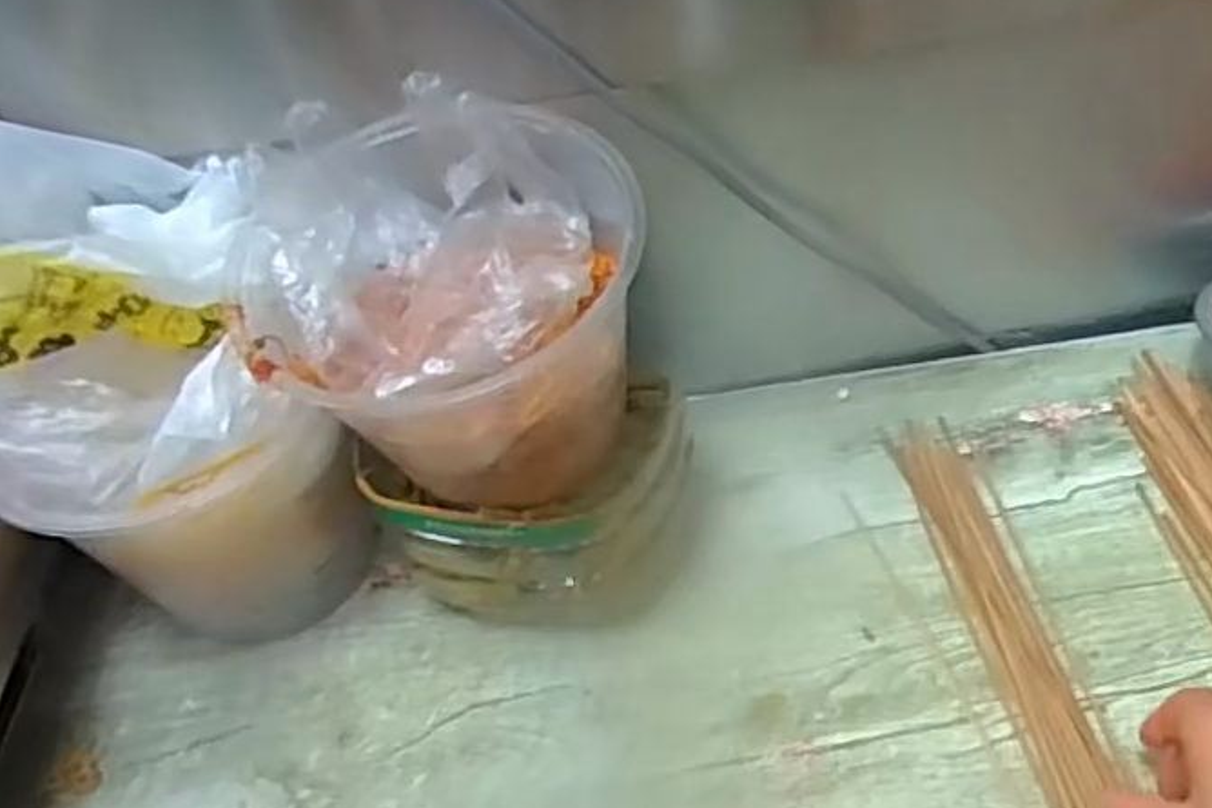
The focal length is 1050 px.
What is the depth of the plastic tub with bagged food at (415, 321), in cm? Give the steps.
Endpoints: (440, 82), (440, 500)
True size ≈ 18.2 cm
Apparent size = 500 − 82 = 418 px
Depth = focal length × true size ÷ apparent size = 1050 × 18.2 ÷ 418 = 45.7 cm
